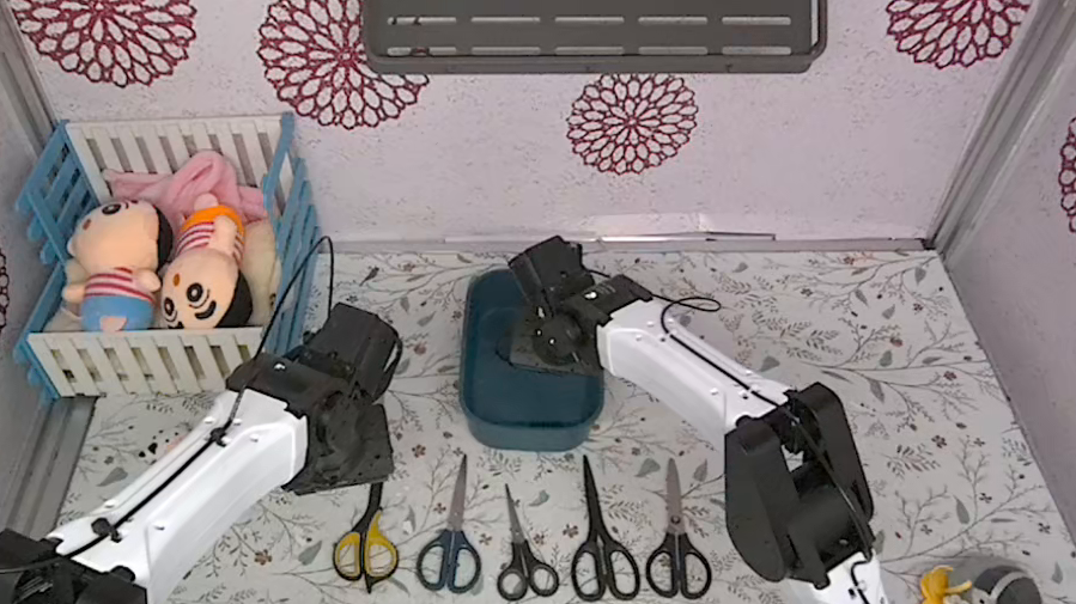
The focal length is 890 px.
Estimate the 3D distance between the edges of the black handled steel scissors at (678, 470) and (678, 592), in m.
0.139
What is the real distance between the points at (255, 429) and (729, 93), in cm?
80.8
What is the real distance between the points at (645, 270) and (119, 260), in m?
0.677
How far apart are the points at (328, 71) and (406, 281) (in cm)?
29.0
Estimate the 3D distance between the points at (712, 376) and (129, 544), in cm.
43.4
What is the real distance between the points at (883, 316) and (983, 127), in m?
0.267
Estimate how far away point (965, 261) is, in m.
1.251
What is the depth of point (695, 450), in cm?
103.7
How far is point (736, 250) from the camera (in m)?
1.235
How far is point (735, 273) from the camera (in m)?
1.222
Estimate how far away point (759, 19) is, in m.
0.955
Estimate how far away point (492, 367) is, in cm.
110.1
